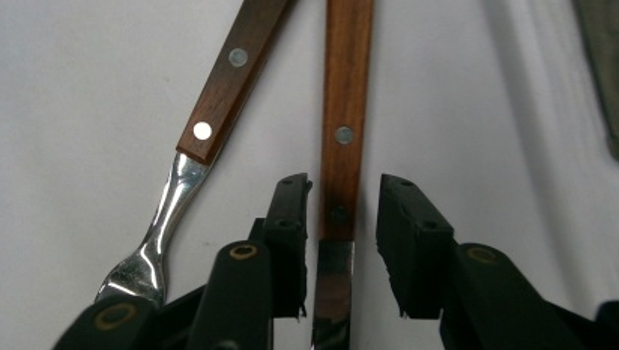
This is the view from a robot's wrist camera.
(1) In the actual world, the knife at [346, 123] is how far from point [20, 331]?
[1] 5.7in [2] 1.3in [3] 2.8in
Solution: 1
(2) In the actual world, point [352, 280] is how far from the fork at [218, 92]?
[1] 3.2in [2] 5.6in
Solution: 1
(3) In the actual world, point [379, 114] is how far from point [233, 135]?
[1] 1.3in [2] 0.8in [3] 2.1in [4] 0.5in
Solution: 3
(4) In the actual world, point [141, 161] is how far from point [328, 323]?
[1] 11.0in [2] 7.4in [3] 5.0in [4] 3.4in
Solution: 4
(5) camera to point [322, 269] distance pls
[1] 4.2in [2] 2.4in [3] 1.4in
Solution: 1
(6) At what distance from the camera does the fork at [218, 92] appear?
[1] 2.8in [2] 4.2in
Solution: 2
(7) Looking at this photo, what's the depth of the knife at [346, 123]?
[1] 7.4in [2] 4.5in
Solution: 2
